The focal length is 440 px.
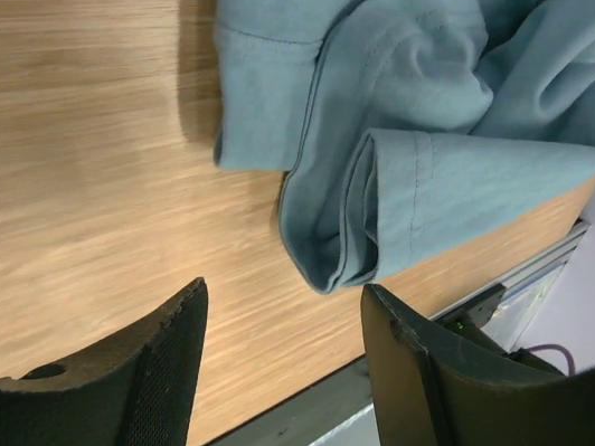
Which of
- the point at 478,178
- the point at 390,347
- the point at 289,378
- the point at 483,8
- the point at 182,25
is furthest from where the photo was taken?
the point at 289,378

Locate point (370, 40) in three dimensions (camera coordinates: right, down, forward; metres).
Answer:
(0.027, -0.068, 0.165)

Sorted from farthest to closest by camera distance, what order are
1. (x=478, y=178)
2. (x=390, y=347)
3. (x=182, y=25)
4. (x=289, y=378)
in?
(x=289, y=378) → (x=478, y=178) → (x=182, y=25) → (x=390, y=347)

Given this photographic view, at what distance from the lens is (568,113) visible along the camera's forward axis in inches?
7.60

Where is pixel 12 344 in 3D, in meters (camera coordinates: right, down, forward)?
(-0.119, 0.051, 0.181)

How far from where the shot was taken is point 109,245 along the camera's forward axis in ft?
0.598

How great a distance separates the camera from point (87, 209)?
168mm

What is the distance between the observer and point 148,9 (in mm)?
142

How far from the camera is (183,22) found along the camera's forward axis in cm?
15.1

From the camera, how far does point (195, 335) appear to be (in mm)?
123

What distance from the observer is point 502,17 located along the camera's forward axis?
8.94 inches

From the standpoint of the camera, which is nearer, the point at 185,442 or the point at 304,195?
the point at 185,442

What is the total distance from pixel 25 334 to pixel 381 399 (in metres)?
0.152

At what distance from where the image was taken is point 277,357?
31.8cm

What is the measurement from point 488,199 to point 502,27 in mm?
104

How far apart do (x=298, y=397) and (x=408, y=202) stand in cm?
25.7

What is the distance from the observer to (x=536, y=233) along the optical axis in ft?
1.675

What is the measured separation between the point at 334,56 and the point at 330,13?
15 mm

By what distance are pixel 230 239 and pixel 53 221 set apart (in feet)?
0.273

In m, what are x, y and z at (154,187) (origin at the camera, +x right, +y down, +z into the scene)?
(-0.058, -0.015, 0.180)

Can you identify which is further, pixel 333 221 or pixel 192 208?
pixel 333 221

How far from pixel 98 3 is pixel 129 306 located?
131 millimetres
